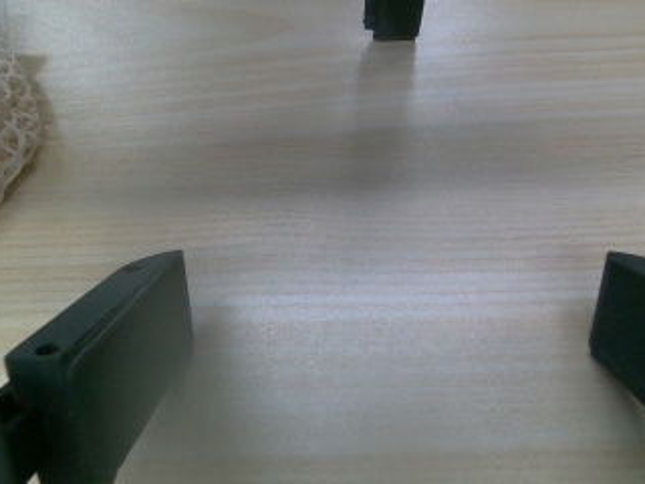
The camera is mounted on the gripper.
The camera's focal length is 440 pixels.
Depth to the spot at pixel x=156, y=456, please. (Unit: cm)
Somewhere near 8.9 cm.
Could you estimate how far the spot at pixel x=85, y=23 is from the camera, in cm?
It's about 15.1 cm away.
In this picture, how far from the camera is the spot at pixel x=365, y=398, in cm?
9.2 cm or so.
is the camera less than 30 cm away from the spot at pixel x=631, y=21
yes
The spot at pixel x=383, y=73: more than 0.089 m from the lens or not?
yes
